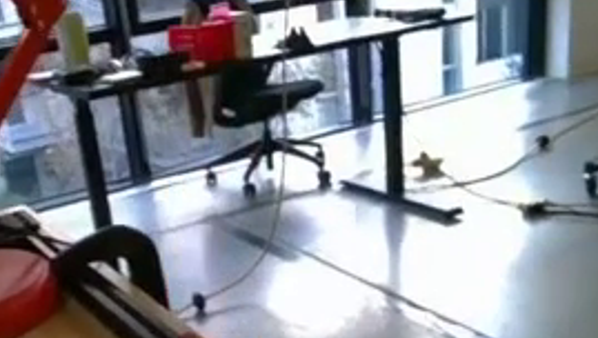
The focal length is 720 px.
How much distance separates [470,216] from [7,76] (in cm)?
270.1

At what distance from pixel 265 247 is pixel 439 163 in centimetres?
111.9

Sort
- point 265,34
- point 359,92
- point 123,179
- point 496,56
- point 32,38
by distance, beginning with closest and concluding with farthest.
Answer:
point 32,38, point 265,34, point 123,179, point 359,92, point 496,56

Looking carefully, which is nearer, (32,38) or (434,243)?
(32,38)

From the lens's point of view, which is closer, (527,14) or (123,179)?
(123,179)

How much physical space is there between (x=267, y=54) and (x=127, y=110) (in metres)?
1.46

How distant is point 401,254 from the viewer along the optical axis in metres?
2.77

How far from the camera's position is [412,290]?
2467mm

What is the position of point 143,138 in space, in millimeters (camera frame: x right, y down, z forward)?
(-837, -164, 3852)

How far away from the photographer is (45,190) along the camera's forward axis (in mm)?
3570

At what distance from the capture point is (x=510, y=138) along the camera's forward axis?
4.09m

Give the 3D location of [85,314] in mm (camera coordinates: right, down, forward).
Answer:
(-154, 105, 502)

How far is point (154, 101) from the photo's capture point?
3.87m

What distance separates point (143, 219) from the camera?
346.4 cm

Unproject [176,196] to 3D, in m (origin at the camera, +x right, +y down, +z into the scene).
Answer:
(-0.639, 0.142, 3.739)

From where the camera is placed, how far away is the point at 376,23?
2997mm

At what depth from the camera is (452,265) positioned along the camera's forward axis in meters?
2.64

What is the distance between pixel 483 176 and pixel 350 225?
30.01 inches

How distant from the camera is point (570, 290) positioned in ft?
7.83

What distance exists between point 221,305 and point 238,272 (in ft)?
0.92

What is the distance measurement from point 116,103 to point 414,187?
1553 mm

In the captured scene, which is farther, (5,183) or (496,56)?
(496,56)

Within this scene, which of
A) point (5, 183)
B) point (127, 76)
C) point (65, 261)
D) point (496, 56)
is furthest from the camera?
point (496, 56)
